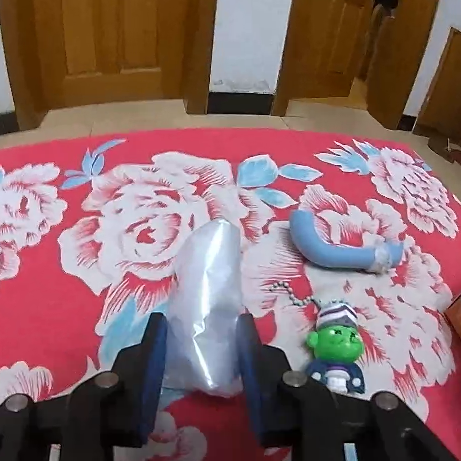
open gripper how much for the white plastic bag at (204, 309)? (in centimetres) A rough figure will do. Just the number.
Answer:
3
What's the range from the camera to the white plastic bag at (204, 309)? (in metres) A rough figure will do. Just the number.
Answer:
0.11
